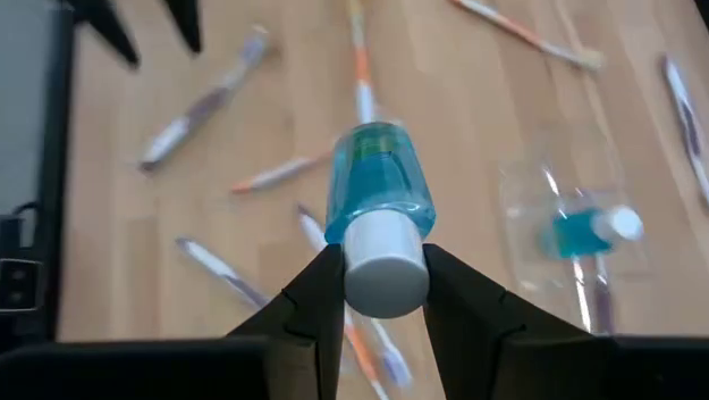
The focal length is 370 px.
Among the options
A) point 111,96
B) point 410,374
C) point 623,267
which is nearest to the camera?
point 410,374

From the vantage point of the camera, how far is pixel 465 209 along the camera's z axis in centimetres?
36.1

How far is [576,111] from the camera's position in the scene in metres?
0.39

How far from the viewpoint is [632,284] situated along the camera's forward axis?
34.3cm

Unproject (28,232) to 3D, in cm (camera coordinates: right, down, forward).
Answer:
(-31.1, 3.1, 34.5)

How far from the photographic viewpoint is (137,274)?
34.3 centimetres

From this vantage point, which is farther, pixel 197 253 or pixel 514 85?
pixel 514 85

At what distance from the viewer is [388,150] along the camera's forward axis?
13.2cm

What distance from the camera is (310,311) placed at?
0.07m

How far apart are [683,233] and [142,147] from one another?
545 millimetres

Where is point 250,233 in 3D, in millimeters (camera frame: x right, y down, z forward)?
(-101, 32, 353)

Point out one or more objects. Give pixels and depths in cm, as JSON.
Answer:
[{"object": "white cap", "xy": [385, 267], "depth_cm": 9.2}]

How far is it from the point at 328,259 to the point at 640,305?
375 millimetres

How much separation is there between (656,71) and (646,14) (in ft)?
0.24

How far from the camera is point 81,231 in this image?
354 mm

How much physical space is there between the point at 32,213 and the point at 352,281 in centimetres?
40.8

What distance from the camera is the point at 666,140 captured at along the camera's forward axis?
381mm

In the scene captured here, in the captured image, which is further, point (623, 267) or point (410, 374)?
point (623, 267)
